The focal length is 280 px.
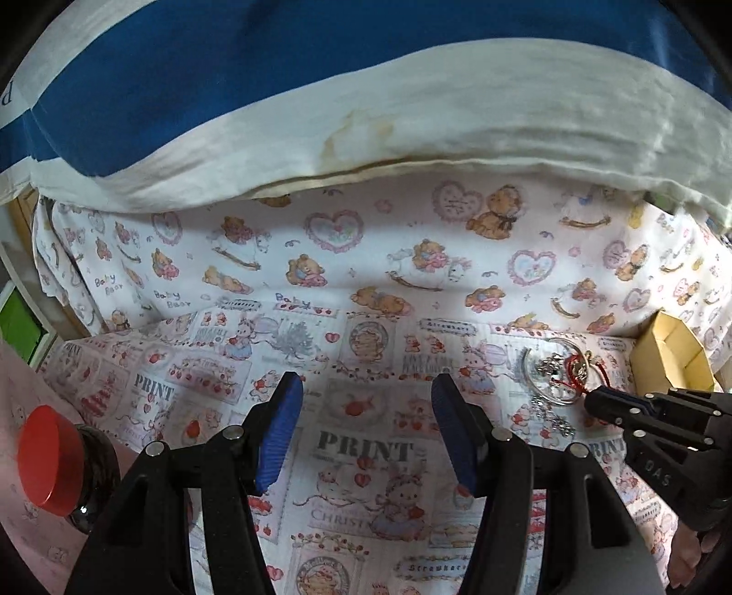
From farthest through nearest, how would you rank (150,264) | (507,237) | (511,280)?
(150,264) > (511,280) > (507,237)

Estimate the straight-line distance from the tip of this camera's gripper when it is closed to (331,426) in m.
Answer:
0.05

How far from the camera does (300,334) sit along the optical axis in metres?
0.21

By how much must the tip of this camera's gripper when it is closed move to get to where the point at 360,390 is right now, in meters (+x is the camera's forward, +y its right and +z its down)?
(0.042, -0.002, 0.019)

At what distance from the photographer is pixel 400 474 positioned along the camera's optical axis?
134 millimetres

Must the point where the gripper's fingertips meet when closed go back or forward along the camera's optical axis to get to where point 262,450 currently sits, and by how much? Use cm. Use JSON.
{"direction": "back", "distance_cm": 6.0}

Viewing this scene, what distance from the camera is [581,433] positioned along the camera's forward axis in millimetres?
141

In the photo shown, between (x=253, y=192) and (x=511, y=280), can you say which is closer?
(x=253, y=192)

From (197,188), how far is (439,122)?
0.10 m

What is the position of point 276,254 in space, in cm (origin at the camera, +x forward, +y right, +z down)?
(18.6, -6.1, -3.5)

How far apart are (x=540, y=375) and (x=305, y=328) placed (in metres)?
0.18

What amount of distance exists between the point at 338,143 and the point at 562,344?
0.22m

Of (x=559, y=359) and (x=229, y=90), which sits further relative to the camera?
(x=559, y=359)

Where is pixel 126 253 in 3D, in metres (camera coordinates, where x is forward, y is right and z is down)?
(0.194, -0.228, -0.050)

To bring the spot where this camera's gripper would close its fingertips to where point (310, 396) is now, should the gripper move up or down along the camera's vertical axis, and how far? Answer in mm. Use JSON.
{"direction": "down", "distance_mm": 23}

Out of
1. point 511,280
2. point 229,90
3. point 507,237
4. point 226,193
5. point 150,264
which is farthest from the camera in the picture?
point 150,264

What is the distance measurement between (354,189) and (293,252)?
0.211ft

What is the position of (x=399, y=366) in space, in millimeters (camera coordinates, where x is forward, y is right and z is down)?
(184, 24, 41)

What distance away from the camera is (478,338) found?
0.649 feet

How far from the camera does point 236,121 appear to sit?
0.09m

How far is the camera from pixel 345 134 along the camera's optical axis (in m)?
0.08

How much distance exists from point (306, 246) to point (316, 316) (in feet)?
0.20

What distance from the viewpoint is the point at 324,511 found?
0.394 ft

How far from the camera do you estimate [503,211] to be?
0.14 m

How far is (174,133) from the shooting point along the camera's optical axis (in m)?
0.08

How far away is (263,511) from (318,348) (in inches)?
4.62

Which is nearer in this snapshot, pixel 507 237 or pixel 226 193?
pixel 226 193
